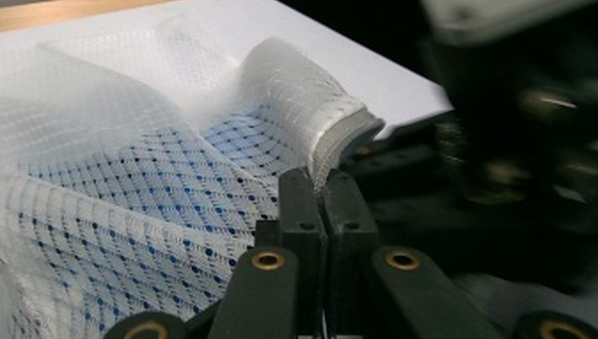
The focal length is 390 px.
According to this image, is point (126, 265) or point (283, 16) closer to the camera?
point (126, 265)

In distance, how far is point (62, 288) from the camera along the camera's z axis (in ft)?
0.521

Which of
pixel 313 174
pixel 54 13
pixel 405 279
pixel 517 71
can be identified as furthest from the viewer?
pixel 54 13

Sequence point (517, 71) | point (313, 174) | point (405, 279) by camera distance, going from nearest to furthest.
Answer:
1. point (405, 279)
2. point (517, 71)
3. point (313, 174)

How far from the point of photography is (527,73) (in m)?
0.091

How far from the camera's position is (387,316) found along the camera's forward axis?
63 mm

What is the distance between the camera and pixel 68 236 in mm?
160

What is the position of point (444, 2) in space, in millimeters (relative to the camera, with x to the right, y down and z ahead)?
(35, -40, 95)

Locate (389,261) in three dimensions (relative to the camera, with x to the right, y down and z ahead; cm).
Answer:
(1.6, 1.7, 7.1)

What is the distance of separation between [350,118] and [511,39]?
0.172 ft

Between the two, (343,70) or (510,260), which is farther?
(343,70)

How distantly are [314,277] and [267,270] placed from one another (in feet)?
0.046

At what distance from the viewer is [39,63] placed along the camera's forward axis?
0.951 ft

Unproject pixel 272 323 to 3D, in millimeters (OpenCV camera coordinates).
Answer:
(-4, 23, 56)

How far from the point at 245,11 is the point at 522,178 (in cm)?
41.6

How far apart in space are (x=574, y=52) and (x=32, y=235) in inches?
7.84

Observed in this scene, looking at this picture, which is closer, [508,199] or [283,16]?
[508,199]

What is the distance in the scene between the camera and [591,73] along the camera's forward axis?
0.287ft

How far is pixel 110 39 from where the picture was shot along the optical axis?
344 mm

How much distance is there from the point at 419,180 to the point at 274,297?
0.089m

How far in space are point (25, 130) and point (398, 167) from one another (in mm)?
226

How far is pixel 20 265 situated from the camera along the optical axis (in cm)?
16.1

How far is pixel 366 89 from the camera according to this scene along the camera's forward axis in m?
0.378
